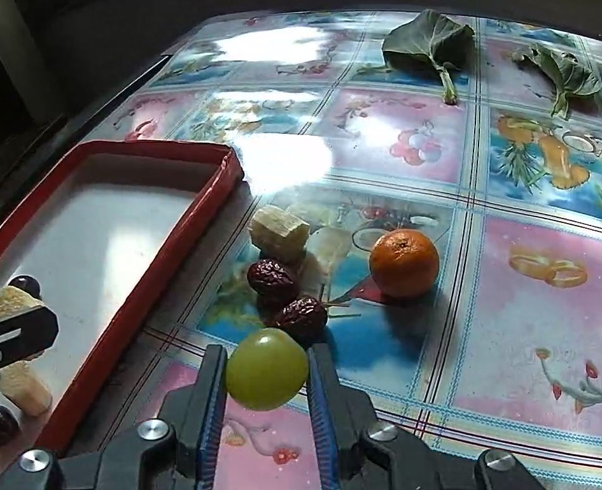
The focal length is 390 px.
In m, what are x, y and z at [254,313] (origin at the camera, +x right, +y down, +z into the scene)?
(-0.026, 0.038, 0.215)

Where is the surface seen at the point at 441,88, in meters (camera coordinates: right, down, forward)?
(0.140, -0.153, 0.346)

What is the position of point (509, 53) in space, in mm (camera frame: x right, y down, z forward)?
(247, -222, 370)

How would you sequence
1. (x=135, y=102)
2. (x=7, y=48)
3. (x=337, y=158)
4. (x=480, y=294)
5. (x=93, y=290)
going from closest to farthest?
(x=480, y=294) → (x=93, y=290) → (x=337, y=158) → (x=135, y=102) → (x=7, y=48)

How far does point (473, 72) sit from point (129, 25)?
1.53 metres

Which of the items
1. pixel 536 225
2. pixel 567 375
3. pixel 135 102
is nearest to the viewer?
pixel 567 375

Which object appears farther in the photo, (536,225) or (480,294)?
(536,225)

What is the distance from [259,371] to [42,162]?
444 mm

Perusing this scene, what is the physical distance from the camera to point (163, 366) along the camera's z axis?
0.20 metres

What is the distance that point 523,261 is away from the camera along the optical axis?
0.671 feet

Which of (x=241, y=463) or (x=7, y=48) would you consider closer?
(x=241, y=463)

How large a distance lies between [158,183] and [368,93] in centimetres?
21.2

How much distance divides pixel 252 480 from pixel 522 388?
134 mm

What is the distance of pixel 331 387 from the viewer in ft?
0.32

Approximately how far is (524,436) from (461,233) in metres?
0.12

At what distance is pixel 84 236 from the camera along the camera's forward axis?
285mm

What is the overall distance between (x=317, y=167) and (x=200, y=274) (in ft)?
0.39

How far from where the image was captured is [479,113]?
12.16 inches

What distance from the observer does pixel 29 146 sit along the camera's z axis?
116.9 centimetres

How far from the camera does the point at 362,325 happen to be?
0.20 m

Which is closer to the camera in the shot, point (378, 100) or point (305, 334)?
point (305, 334)

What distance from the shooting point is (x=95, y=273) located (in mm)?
255

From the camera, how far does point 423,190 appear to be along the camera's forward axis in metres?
0.26
